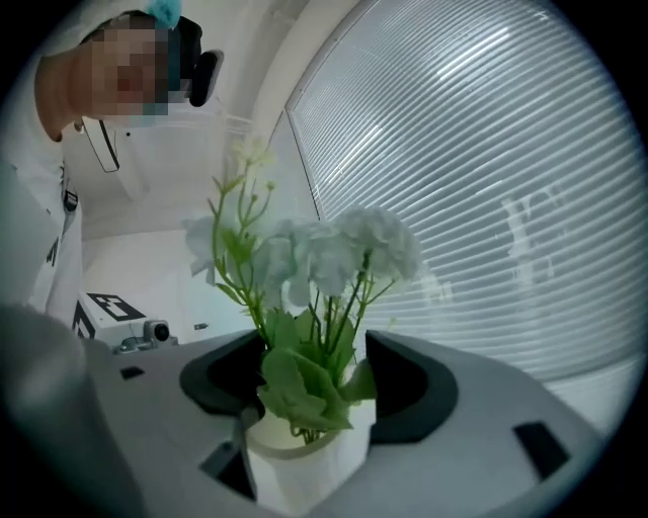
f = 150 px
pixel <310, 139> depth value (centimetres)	64.2
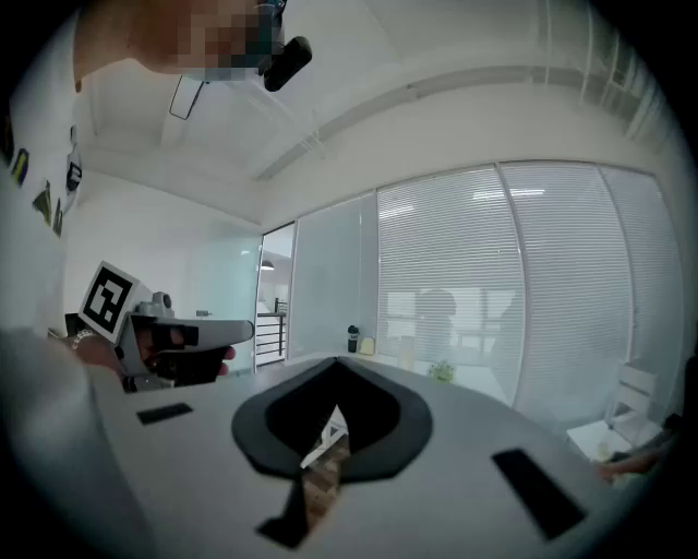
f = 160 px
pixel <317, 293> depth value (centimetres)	173.7
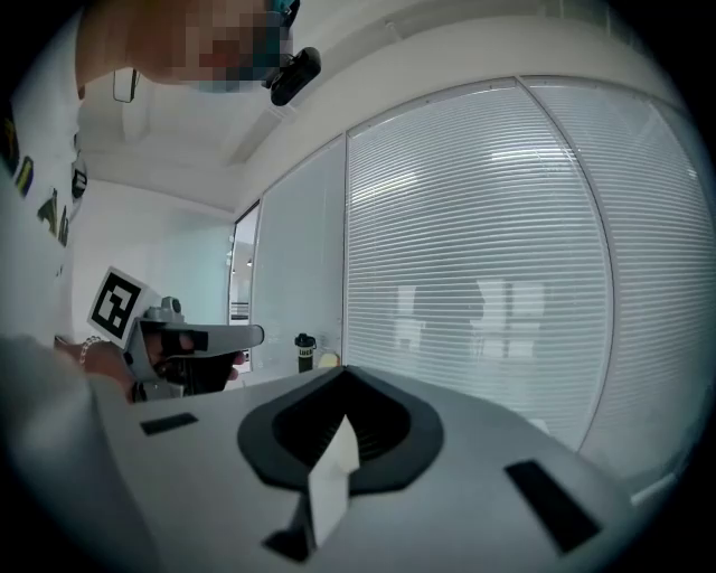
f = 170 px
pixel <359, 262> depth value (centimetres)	80.6
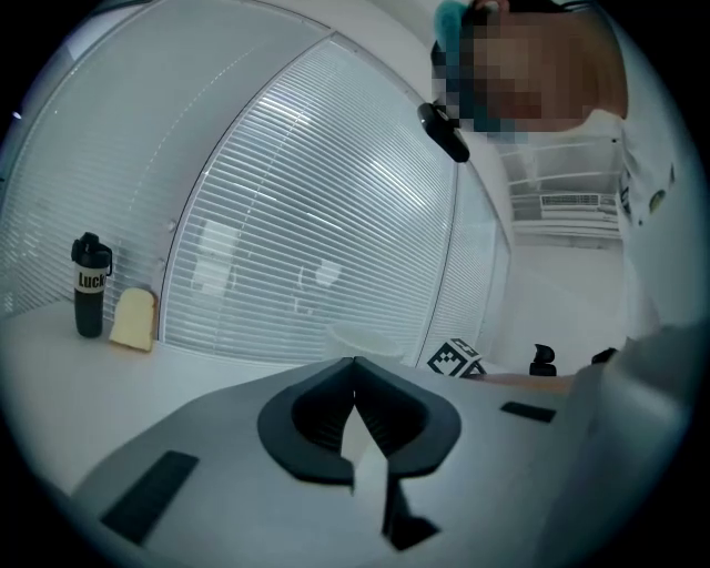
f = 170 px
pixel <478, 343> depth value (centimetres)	154.7
